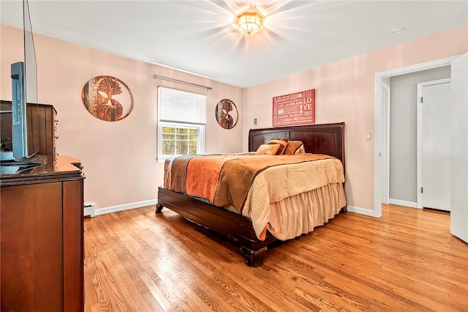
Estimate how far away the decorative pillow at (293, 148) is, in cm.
361.3
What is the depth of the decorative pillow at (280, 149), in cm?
361.3
